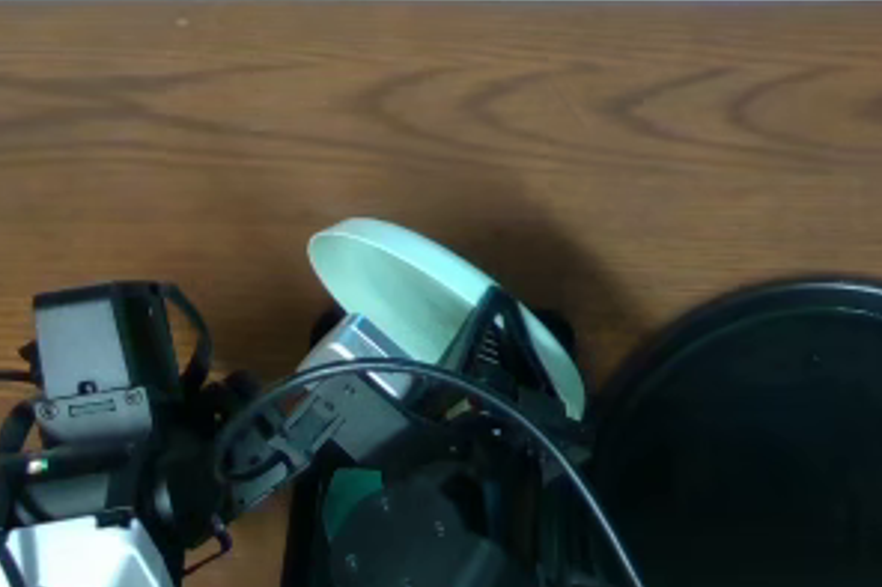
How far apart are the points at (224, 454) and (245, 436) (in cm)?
1.5
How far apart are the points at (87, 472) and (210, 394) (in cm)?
18.4
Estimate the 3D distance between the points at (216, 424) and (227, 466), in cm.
2.4
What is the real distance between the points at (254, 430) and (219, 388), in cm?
2.9
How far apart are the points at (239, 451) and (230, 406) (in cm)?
2.5
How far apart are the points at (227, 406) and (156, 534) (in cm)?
18.6
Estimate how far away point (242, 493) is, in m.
0.745
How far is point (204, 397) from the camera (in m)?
0.739
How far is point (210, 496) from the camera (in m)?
0.685
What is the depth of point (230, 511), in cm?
74.5
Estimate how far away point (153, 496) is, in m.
0.572
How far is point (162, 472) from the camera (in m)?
0.574
